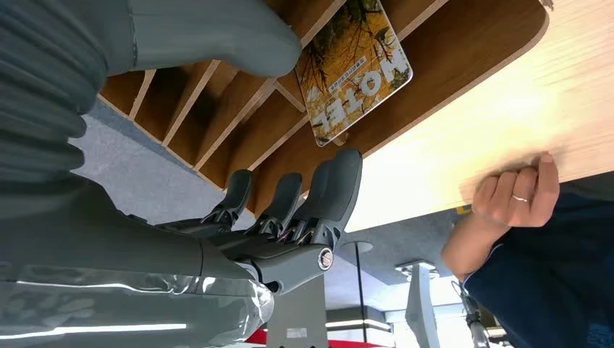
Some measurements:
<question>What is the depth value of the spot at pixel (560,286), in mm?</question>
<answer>509mm</answer>
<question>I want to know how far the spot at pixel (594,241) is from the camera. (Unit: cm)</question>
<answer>49.7cm</answer>
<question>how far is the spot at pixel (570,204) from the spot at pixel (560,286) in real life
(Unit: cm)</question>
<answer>13.1cm</answer>
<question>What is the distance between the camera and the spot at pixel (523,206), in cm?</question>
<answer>34.4cm</answer>
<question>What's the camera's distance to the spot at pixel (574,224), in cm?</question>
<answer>52.2cm</answer>
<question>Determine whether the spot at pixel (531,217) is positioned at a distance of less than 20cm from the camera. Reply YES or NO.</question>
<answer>NO</answer>
